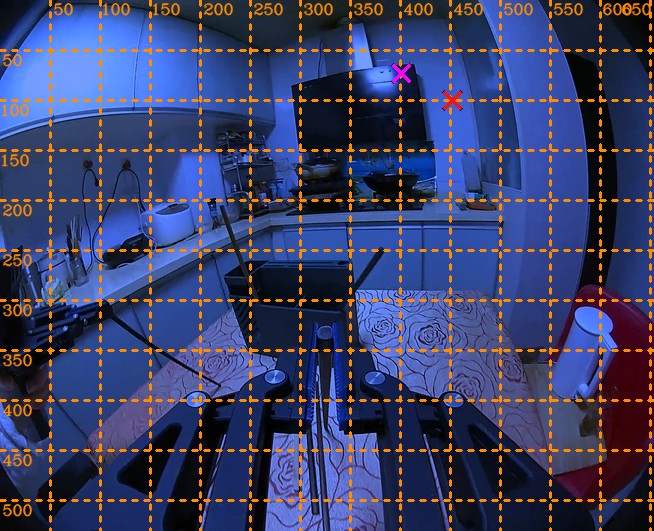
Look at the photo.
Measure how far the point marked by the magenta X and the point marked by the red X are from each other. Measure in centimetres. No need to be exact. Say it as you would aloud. Thirty-seven centimetres.
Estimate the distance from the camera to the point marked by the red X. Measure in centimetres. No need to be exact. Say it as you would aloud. One hundred nineteen centimetres.
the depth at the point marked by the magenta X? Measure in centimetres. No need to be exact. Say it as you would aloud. One hundred fifteen centimetres.
